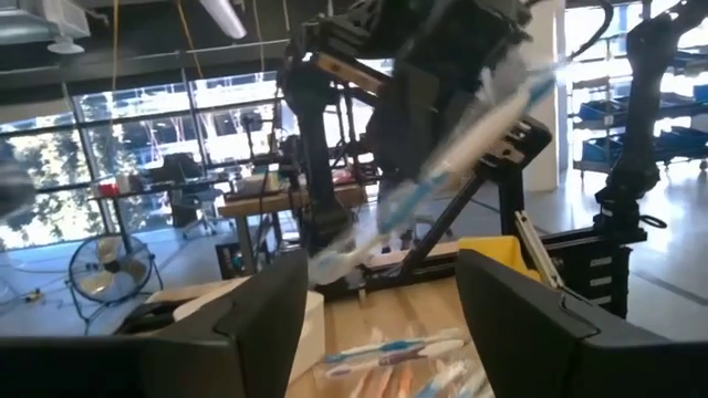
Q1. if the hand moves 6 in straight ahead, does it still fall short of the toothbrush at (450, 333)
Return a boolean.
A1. True

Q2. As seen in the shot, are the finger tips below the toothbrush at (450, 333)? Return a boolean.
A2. False

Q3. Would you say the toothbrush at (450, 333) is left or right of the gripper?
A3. Right

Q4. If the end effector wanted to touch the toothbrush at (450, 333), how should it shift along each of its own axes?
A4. 4.8 in to the right, then 11.4 in down, then 12.3 in forward

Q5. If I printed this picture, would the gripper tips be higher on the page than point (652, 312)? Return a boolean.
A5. True

